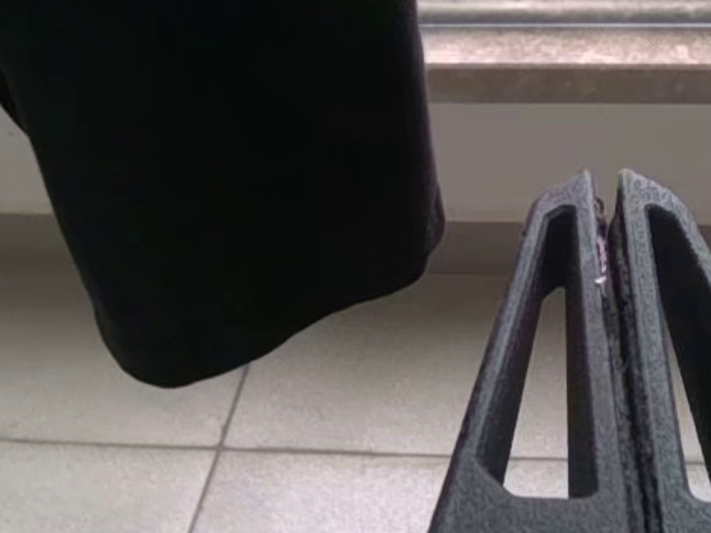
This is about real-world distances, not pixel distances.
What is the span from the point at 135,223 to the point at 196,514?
0.629 m

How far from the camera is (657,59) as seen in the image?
2.803 feet

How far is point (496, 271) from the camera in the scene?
1.072 meters

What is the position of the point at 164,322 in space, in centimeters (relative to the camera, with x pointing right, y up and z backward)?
(-6.7, -1.9, -37.2)

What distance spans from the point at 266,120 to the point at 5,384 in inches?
32.48

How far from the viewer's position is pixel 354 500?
90.5 centimetres

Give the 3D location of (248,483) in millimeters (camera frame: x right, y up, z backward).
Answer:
(-95, -197, -938)

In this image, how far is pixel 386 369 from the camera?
1008 millimetres

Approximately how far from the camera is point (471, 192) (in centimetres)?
100.5

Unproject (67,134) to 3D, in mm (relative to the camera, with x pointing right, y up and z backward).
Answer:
(-87, 41, -322)

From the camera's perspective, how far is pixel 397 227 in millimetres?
368

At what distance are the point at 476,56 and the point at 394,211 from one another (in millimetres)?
573

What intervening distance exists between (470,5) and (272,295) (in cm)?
63.8

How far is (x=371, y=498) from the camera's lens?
2.967ft

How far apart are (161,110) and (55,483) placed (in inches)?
28.82

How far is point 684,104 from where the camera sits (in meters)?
0.870

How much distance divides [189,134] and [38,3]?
5.8 cm

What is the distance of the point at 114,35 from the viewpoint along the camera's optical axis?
0.304 m
